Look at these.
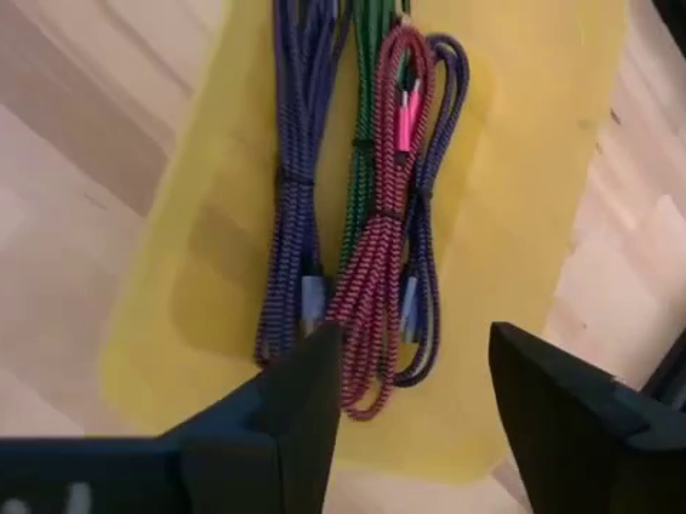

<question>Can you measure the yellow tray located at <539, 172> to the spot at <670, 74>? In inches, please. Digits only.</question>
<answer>4.4</answer>
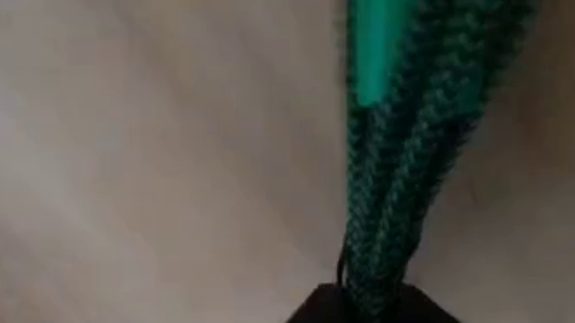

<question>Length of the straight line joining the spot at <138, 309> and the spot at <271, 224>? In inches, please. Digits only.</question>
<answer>2.3</answer>
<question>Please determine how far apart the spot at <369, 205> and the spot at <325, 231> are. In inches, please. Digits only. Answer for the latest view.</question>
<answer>0.9</answer>
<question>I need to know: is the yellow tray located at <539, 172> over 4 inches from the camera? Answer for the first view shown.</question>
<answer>yes</answer>
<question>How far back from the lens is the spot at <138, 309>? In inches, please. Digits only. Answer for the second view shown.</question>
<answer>5.9</answer>
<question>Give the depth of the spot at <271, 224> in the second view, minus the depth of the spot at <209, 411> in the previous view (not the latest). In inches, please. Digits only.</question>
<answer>1.9</answer>
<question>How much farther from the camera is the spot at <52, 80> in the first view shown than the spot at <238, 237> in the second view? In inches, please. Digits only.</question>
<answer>2.0</answer>
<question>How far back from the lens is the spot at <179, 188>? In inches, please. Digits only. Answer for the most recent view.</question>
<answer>4.7</answer>
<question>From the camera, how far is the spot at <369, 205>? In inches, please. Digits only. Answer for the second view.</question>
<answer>3.4</answer>
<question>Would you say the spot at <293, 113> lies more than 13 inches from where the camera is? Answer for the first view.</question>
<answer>no</answer>
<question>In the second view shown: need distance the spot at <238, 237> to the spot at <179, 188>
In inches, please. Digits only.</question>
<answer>0.6</answer>
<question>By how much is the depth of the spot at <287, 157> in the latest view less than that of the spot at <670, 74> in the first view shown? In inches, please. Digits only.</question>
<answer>5.9</answer>
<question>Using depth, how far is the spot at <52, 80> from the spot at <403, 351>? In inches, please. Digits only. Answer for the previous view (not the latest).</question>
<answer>6.6</answer>
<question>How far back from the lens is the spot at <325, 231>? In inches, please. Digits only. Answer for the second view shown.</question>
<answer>4.3</answer>
